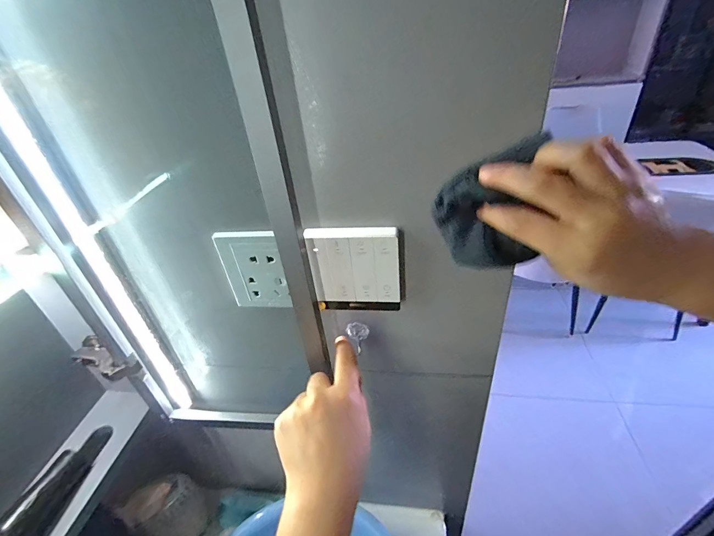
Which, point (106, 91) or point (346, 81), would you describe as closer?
point (346, 81)

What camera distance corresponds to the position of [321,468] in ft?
0.952

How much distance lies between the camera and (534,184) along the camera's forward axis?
22.8 cm

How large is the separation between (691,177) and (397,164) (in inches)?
87.33

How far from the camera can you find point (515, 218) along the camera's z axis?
24.5 centimetres

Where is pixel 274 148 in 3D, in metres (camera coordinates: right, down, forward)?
(-0.057, -0.082, 0.246)

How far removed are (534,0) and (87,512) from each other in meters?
0.634

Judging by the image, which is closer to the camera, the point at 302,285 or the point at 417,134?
the point at 417,134

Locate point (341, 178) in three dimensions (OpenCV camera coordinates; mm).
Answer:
(-13, -78, 310)

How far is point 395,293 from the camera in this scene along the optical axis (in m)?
0.337

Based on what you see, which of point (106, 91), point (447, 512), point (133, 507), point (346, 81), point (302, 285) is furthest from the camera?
point (447, 512)

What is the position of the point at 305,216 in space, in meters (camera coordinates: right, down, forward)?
(-0.046, -0.046, 0.320)

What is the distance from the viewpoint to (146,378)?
44.3 cm

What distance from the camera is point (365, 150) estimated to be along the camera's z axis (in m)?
0.299

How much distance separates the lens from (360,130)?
0.294 m

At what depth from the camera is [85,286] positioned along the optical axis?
356mm

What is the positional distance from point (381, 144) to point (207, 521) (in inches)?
29.64

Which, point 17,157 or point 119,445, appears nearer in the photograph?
point 17,157

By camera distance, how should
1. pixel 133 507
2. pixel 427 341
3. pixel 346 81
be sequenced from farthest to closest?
pixel 133 507 → pixel 427 341 → pixel 346 81

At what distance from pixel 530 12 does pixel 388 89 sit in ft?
0.336

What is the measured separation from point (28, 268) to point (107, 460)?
0.246 m

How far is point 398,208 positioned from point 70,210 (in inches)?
11.97

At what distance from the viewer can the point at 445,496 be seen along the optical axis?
2.056 ft
